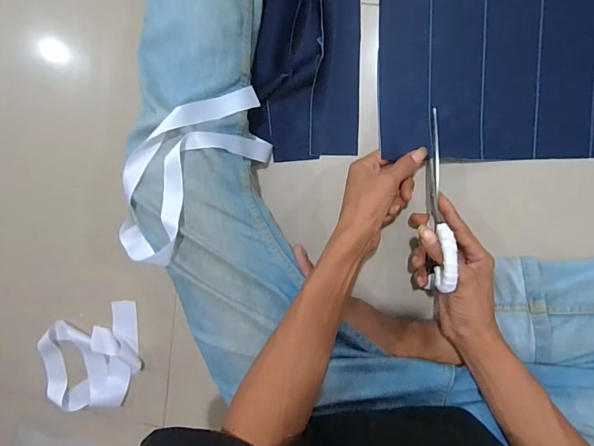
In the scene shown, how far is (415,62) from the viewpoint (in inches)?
17.77

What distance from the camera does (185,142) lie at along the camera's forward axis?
40.0cm

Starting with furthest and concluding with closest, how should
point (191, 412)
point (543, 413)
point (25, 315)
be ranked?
point (25, 315) > point (191, 412) > point (543, 413)

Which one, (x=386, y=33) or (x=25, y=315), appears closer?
(x=386, y=33)

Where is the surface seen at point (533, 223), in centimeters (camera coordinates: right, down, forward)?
(28.0, 0.0, 45.0)

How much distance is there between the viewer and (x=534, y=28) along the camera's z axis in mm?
422

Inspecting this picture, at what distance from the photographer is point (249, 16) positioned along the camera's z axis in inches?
17.82

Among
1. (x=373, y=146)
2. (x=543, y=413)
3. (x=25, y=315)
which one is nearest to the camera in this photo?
(x=543, y=413)

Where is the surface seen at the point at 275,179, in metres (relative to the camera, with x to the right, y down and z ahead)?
(-0.026, -0.056, 0.504)

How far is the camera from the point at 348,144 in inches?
18.80

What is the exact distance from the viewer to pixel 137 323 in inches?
22.51

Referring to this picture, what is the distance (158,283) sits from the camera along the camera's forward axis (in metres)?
0.550

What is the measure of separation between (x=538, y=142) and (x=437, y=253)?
18.6 cm

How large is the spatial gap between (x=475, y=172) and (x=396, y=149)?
0.336 ft

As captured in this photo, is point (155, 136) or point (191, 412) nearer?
point (155, 136)

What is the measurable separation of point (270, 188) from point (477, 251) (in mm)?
257

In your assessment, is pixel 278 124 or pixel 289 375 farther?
pixel 278 124

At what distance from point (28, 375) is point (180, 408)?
13.54 inches

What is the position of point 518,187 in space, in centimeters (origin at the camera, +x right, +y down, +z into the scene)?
(26.1, -4.2, 44.8)

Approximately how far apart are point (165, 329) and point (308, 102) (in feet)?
1.193

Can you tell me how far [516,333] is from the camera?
0.412m

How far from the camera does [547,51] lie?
42.3 cm

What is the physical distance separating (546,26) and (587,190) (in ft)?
0.618
